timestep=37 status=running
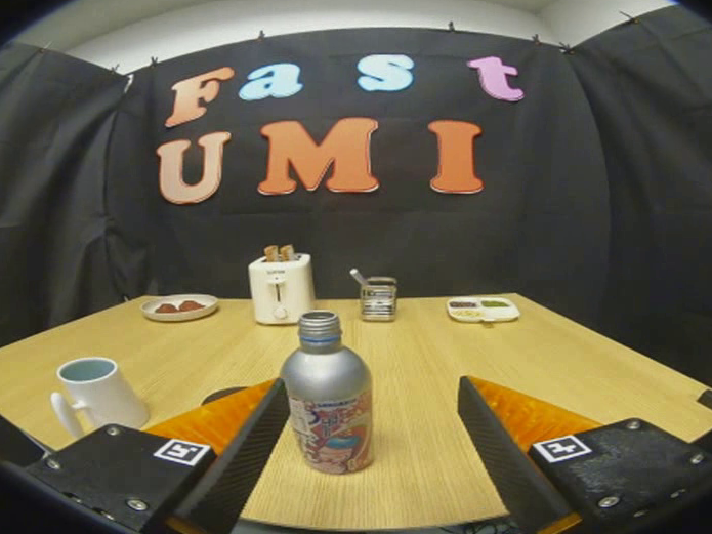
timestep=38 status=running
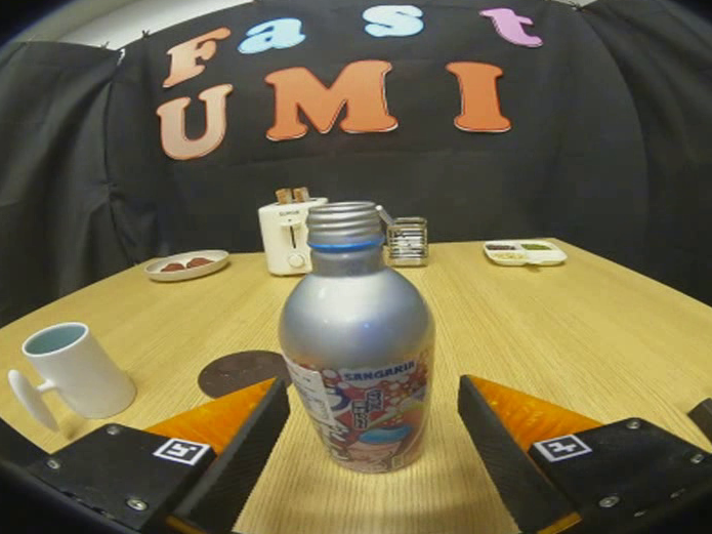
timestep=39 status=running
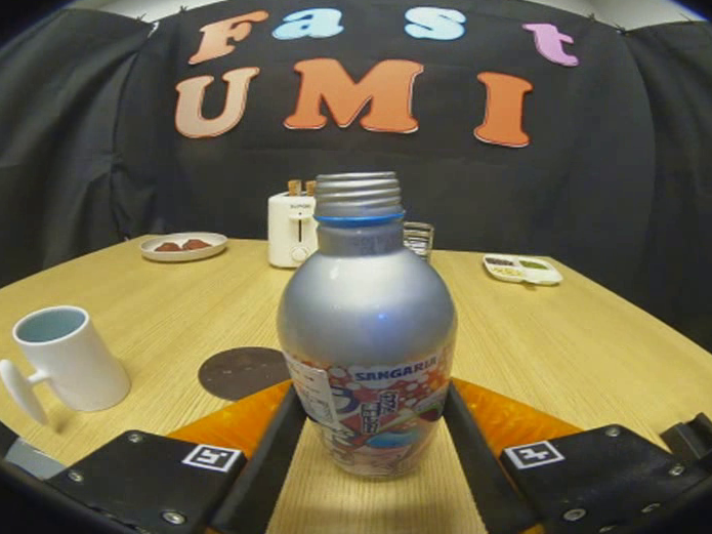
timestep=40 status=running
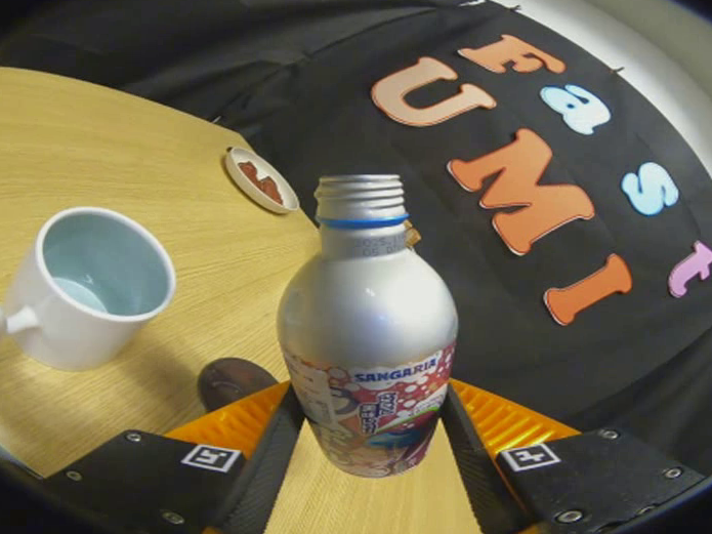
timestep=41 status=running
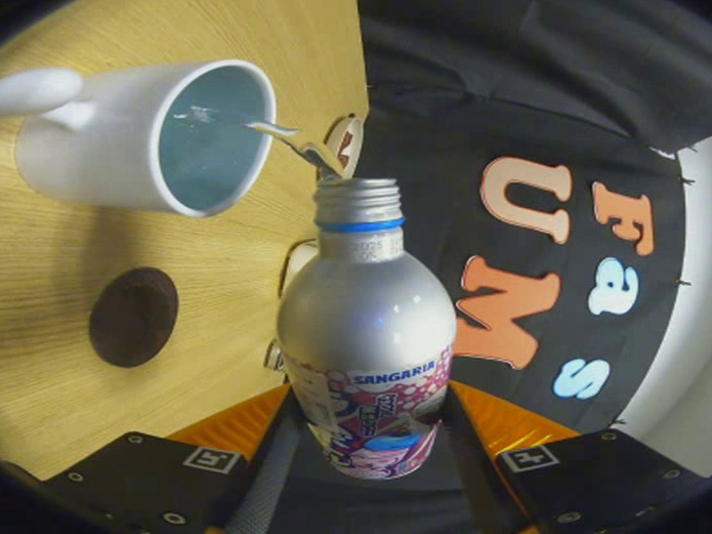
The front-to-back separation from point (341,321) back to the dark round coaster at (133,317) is 15.6 centimetres.
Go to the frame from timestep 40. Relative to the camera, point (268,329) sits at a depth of 35.9 centimetres.
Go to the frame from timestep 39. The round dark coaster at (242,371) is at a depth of 24.5 centimetres.
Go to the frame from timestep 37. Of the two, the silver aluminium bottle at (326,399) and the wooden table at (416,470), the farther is the wooden table.
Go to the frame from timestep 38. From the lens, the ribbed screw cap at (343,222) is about 9.4 centimetres away.
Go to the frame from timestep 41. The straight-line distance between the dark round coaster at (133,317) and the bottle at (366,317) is 24.9 centimetres.
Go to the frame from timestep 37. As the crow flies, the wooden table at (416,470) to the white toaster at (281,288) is 49.6 centimetres.
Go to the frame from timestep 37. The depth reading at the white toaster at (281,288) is 62.9 centimetres.
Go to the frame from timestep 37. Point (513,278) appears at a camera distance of 87.4 centimetres.
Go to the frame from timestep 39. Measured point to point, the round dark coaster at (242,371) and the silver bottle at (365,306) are 21.0 centimetres apart.
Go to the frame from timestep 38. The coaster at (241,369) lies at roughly 25.6 centimetres from the camera.
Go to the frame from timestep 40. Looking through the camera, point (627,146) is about 67.0 centimetres away.
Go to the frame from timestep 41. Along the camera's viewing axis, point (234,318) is 48.2 centimetres out.
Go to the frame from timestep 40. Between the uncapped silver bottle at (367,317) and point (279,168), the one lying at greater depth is point (279,168).
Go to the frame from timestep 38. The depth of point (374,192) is 83.5 centimetres.
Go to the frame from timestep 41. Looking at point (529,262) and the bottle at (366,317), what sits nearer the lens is the bottle at (366,317).
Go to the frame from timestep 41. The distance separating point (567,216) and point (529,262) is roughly 23.0 centimetres.
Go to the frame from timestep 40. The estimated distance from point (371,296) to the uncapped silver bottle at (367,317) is 0.6 centimetres.
